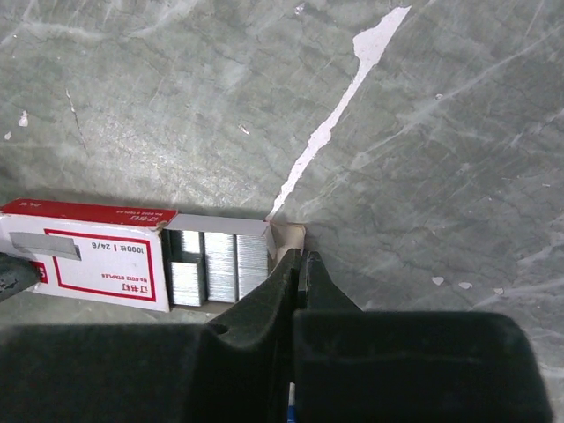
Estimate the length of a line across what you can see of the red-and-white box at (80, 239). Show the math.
Real size ~ 3.9 cm
Edge pixels: (75, 297), (83, 205)
Size in the image = sqrt((83 - 75)**2 + (297 - 205)**2) = 92 px
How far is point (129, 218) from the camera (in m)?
0.147
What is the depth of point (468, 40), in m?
0.121
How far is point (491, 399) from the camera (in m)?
0.030
